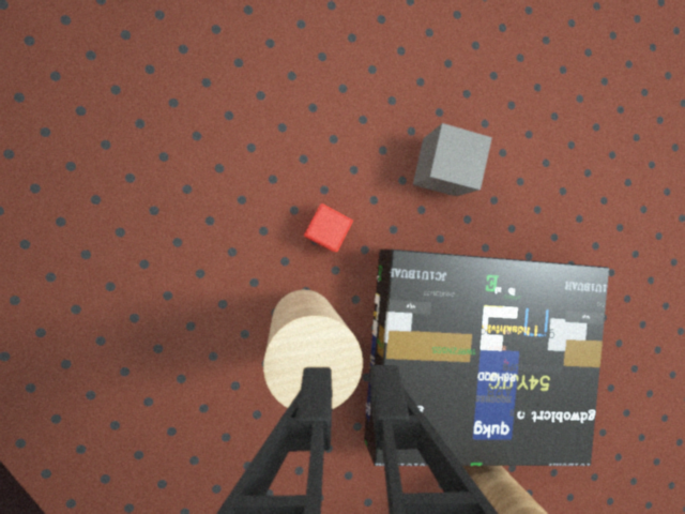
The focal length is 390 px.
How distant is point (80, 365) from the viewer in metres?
0.210

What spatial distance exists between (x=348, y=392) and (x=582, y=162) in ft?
0.708

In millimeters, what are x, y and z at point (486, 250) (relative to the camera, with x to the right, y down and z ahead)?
(90, -4, 242)

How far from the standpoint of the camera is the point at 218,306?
0.721 feet

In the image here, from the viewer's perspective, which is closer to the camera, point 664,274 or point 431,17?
point 431,17

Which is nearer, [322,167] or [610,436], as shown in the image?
[322,167]

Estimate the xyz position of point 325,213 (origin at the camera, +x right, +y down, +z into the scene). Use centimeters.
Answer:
(-0.9, -2.3, 20.8)

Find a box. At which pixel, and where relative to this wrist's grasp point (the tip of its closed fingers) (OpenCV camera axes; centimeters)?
[492, 353], offset (8.0, 1.9, 10.5)

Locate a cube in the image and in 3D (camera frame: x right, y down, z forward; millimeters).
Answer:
(328, 228), at (-8, -15, 208)

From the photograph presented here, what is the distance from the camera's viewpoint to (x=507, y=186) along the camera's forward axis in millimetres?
243

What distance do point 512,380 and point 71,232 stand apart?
0.827 feet

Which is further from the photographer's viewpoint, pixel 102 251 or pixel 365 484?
pixel 365 484

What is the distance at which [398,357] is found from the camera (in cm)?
20.5

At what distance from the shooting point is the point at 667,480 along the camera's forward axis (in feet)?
0.871

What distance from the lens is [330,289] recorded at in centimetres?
22.9

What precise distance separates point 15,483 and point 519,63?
0.760 m

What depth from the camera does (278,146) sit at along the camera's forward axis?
0.729 ft

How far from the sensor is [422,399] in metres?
0.208

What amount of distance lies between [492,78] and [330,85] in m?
0.101

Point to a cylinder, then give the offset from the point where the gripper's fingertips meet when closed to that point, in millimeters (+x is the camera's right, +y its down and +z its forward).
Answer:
[309, 347], offset (-14, -1, 35)
